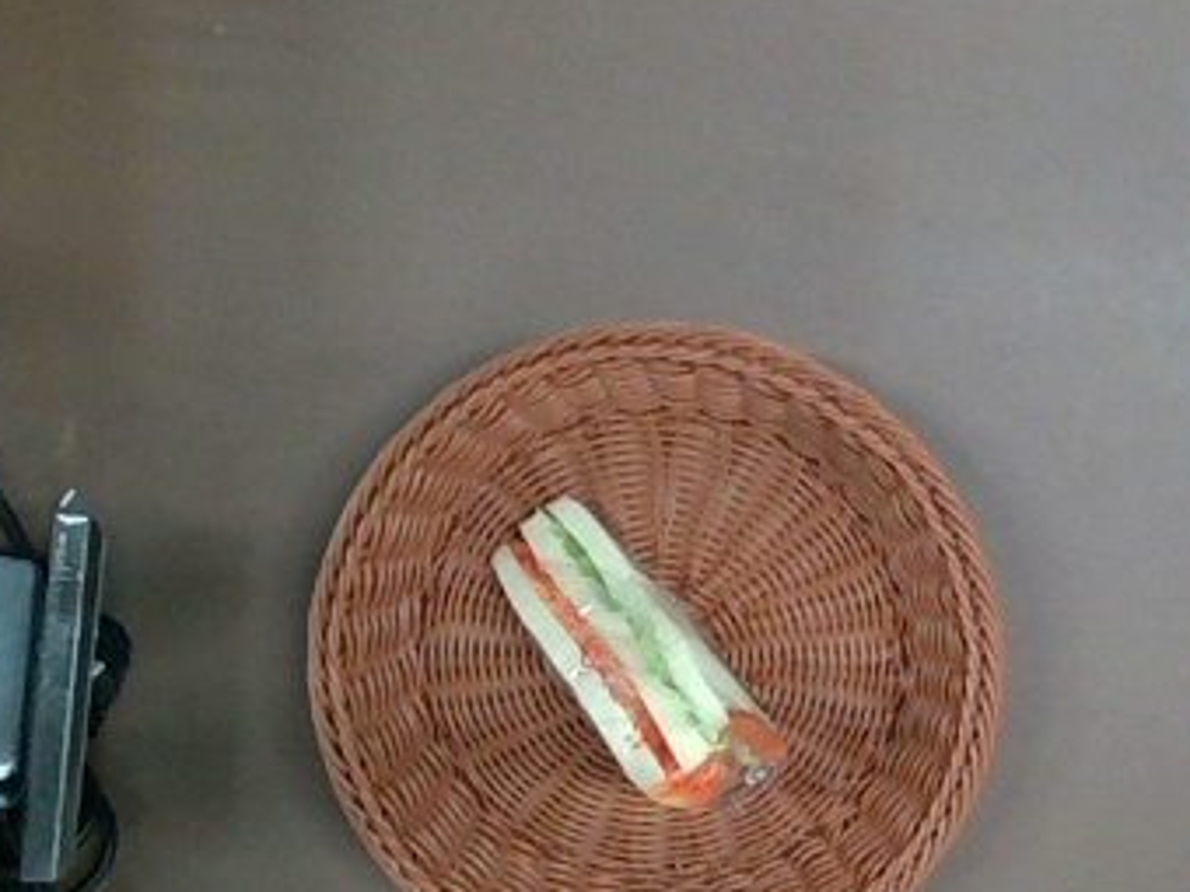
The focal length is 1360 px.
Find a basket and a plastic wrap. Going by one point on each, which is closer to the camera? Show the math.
Basket: at (761, 487), depth: about 60.9 cm
Plastic wrap: at (673, 715), depth: about 51.5 cm
Depths: 51.5 < 60.9
Closer to the camera: plastic wrap
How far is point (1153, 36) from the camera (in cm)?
59.9
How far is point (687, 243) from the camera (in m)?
0.606
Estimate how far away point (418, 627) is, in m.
0.611
